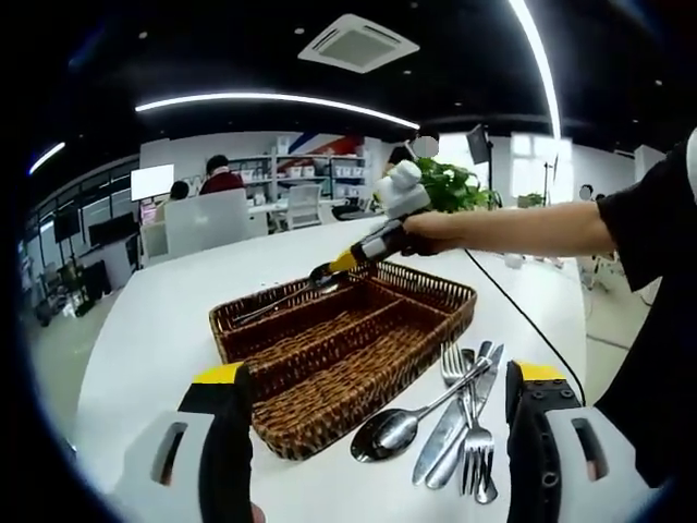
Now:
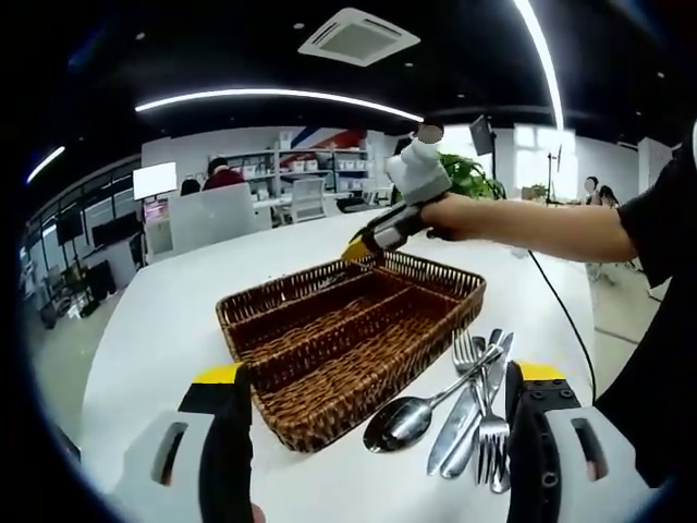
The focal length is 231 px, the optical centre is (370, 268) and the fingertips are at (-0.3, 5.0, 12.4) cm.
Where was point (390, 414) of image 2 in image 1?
[377, 424]
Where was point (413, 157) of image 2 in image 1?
[397, 174]
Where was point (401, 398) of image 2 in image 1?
[388, 409]
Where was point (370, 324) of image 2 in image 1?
[360, 335]
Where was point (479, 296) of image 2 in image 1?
[470, 309]
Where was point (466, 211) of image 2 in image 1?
[450, 224]
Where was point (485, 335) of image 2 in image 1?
[474, 347]
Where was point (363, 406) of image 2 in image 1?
[350, 417]
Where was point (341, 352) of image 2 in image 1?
[330, 363]
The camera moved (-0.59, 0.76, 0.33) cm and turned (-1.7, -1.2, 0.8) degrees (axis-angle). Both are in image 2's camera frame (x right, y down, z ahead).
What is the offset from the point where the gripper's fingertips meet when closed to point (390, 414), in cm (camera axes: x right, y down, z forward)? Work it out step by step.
Same point in image 1: (377, 424)
Lens distortion: too large to triangulate
Depth by eye ≈ 17.6 cm
Right of the camera ≈ 1.8 cm
Down from the camera ≈ 13.0 cm
From the fingertips = (right, down, depth) − fingertips = (1.8, 13.0, 17.6) − (-0.3, 5.0, 12.4) = (2.1, 8.0, 5.2) cm
Would closing now pinch that exact spot? no
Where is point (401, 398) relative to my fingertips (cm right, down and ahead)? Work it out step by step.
Same point in image 1: (388, 409)
Lens distortion: too large to triangulate
Depth by eye ≈ 18.8 cm
Right of the camera ≈ 2.8 cm
Down from the camera ≈ 12.0 cm
From the fingertips = (right, down, depth) − fingertips = (2.8, 12.0, 18.8) − (-0.3, 5.0, 12.4) = (3.1, 7.0, 6.4) cm
Would closing now pinch that exact spot? no
